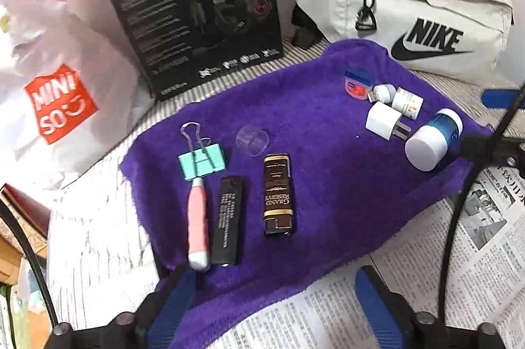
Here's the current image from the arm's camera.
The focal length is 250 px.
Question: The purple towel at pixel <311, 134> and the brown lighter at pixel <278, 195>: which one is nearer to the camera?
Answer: brown lighter

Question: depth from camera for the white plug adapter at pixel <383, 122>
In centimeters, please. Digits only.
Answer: 21.3

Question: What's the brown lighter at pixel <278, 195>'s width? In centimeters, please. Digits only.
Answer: 2.4

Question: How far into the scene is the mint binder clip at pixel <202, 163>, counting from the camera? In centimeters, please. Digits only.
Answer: 22.9

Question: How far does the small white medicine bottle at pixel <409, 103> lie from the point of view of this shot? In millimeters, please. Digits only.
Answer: 221

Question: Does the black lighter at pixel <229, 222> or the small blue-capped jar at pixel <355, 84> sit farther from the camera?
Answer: small blue-capped jar

